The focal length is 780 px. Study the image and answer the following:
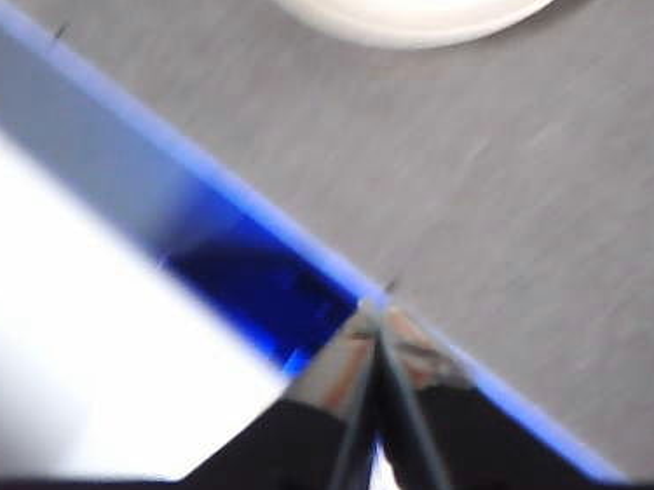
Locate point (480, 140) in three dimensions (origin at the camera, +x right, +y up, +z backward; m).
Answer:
(0.071, 0.048, -0.356)

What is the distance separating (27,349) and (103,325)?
38 mm

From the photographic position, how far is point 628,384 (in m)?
0.328

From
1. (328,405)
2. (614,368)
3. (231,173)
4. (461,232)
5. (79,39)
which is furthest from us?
(79,39)

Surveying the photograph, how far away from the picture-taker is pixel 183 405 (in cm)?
36.5

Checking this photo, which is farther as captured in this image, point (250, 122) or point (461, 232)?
point (250, 122)

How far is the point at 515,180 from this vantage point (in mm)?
350

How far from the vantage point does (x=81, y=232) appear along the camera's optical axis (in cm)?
39.1

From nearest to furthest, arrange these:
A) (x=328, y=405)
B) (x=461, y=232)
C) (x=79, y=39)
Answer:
(x=328, y=405)
(x=461, y=232)
(x=79, y=39)

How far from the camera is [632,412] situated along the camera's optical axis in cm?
32.6

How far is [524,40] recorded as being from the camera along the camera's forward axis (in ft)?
1.175

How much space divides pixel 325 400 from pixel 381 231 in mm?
265

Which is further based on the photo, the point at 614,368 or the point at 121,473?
the point at 121,473

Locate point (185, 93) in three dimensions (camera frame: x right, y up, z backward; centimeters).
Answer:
(-7.0, 7.6, -39.2)

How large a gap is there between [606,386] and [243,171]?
0.623ft

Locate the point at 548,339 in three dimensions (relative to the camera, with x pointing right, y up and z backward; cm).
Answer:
(9.5, -4.1, -33.8)

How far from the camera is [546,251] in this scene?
343mm

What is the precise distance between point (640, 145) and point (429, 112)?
0.315ft

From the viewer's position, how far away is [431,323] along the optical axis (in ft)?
1.148

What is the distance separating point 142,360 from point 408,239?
0.438ft

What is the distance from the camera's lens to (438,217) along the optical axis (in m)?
0.356

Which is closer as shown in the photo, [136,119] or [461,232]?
[461,232]

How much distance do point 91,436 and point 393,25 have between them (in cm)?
23.3
